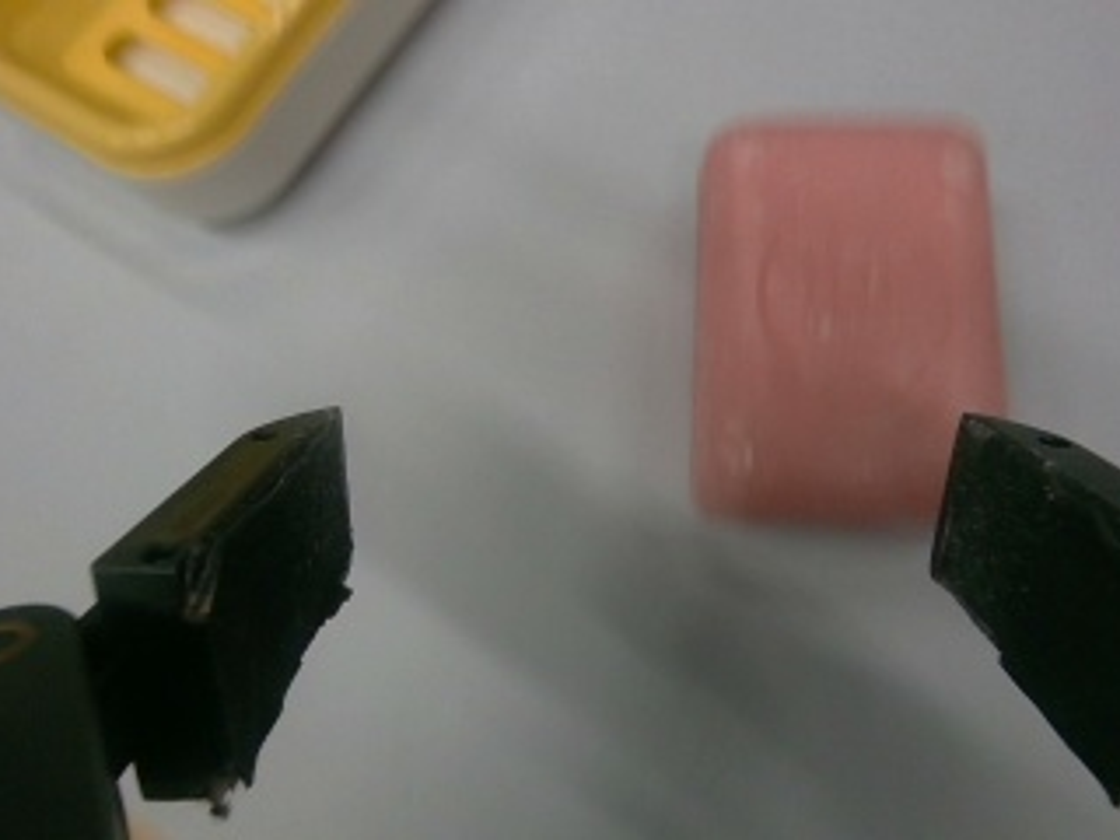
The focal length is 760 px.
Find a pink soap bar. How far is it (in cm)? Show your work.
Location: (848, 330)
Edges: (701, 323), (995, 323)
Span in the image = 995 - 701 = 294 px
Actual span ≈ 5.0 cm
Distance from the camera = focal length × actual span / span in the image = 760 × 5.0 / 294 = 12.9 cm
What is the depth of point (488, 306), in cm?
17.4
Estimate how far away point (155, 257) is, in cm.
18.6
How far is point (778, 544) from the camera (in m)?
0.153
